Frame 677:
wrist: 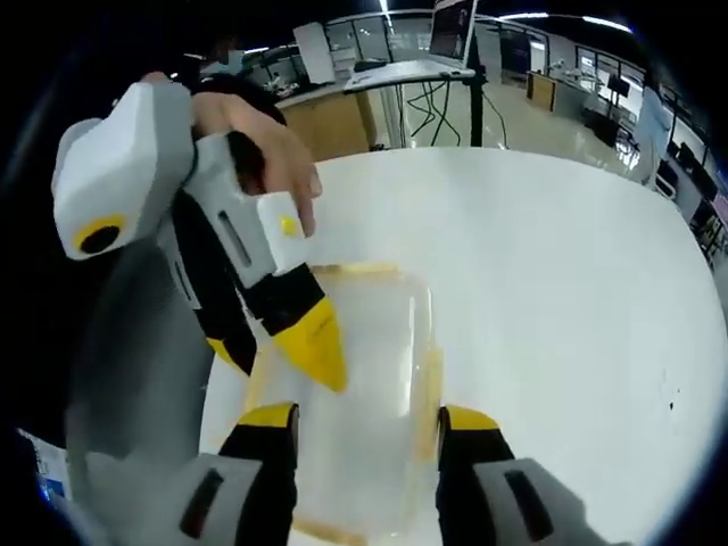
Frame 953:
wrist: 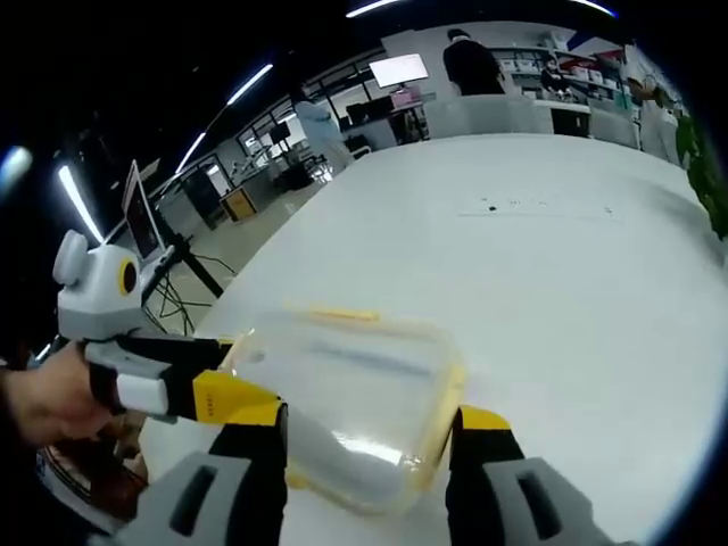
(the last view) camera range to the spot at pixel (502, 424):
3.0 inches
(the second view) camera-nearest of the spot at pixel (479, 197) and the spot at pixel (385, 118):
the spot at pixel (479, 197)
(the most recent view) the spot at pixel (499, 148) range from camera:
19.6 inches
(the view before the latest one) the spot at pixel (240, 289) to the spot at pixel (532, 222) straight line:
13.1 inches
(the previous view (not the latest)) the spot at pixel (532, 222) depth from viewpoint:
9.9 inches
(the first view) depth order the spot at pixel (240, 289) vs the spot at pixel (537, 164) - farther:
the spot at pixel (537, 164)
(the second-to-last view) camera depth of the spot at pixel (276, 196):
3.4 inches
